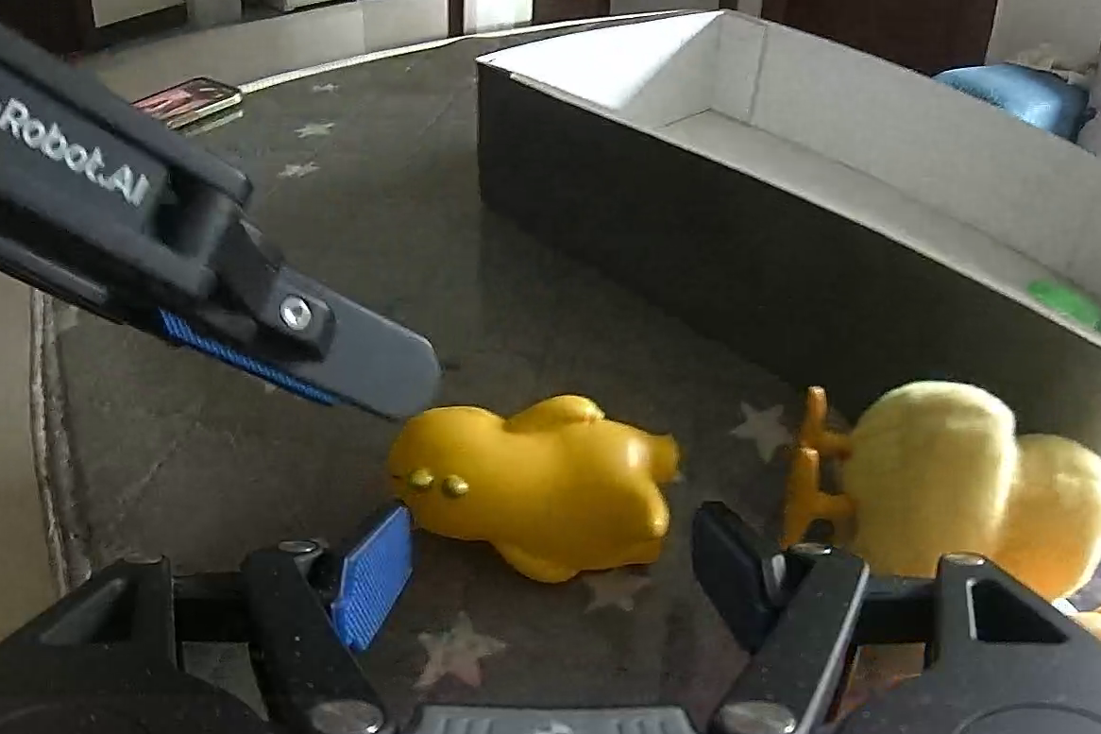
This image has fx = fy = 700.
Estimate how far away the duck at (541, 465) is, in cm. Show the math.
True size ~ 4.3 cm
Edge pixels: (500, 555), (574, 395)
Apparent size = sqrt((574 - 500)**2 + (555 - 395)**2) = 176 px
Depth = focal length * true size / apparent size = 700 * 4.3 / 176 = 17.1 cm
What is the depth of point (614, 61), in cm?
34.1
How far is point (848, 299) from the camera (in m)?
0.201
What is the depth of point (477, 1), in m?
3.588
